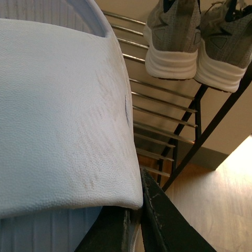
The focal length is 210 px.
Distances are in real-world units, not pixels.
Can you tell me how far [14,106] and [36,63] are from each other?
1.8 cm

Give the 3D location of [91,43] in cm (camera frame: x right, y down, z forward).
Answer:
(-1.5, -3.5, 8.9)

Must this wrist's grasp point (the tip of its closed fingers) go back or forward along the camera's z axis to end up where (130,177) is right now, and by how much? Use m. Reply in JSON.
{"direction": "back", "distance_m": 0.027}

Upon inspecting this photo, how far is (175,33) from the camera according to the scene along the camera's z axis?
11.12 inches

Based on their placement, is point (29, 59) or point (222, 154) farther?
point (222, 154)

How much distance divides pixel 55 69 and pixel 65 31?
2.3 centimetres

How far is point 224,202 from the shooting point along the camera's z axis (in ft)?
2.500

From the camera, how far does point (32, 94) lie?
6.4cm

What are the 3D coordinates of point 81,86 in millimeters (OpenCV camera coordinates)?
(-16, -14, 73)

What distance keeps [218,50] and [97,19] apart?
0.768 feet

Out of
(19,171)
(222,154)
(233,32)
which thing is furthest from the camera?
(222,154)

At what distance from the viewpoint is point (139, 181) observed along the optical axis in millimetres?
76

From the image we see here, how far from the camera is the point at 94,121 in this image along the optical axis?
2.76 inches

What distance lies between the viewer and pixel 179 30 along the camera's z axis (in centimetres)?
27.8

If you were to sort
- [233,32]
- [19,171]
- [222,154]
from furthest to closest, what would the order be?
[222,154] > [233,32] > [19,171]

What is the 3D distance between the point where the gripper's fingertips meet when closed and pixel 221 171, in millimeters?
865

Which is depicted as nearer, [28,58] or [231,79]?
[28,58]

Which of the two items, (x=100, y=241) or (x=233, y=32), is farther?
(x=233, y=32)

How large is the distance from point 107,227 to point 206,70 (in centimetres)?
30.3

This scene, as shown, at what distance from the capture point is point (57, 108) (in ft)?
0.213

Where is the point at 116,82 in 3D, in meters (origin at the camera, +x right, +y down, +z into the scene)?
(-0.004, -0.019, 0.090)

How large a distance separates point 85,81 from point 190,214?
73.8 centimetres

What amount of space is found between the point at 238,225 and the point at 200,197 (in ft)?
0.476

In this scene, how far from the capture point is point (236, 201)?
2.545ft

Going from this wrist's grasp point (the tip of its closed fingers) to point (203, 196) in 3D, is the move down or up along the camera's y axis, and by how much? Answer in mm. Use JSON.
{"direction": "down", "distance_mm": 232}

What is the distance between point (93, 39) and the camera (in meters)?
0.092

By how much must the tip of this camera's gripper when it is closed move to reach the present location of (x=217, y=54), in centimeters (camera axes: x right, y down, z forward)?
(12.3, -12.3, 19.3)
